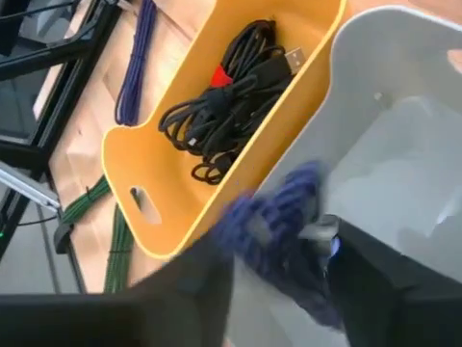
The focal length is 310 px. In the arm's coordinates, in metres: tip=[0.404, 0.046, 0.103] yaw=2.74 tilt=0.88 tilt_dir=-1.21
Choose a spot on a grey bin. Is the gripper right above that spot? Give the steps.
Grey bin: at (448, 164)
Going straight down, the gripper lands at: (281, 228)
Error right in the picture ≈ 0.040 m
Error up in the picture ≈ 0.039 m
Picture right, in the arm's axes = (cos(yaw), sin(yaw)) = (cos(2.74), sin(2.74)) = (-0.920, 0.391)
Picture up, in the arm's axes = (-sin(yaw), cos(yaw)) = (-0.391, -0.920)
Move = error right * picture right + error up * picture up = 0.040 * (-0.920, 0.391) + 0.039 * (-0.391, -0.920) = (-0.052, -0.020) m
New position = tip + move = (0.404, 0.046) + (-0.052, -0.020) = (0.352, 0.026) m
Distance to move = sqrt((-0.052)^2 + (-0.020)^2) = 0.056 m
Lined up (within 0.02 m)? 0.056 >= 0.02, so no
